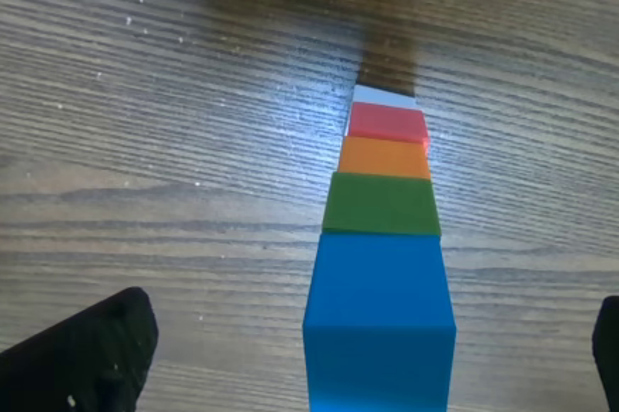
- fingertip-to-blue cube at pixel 380,316 distance: 1.3 cm
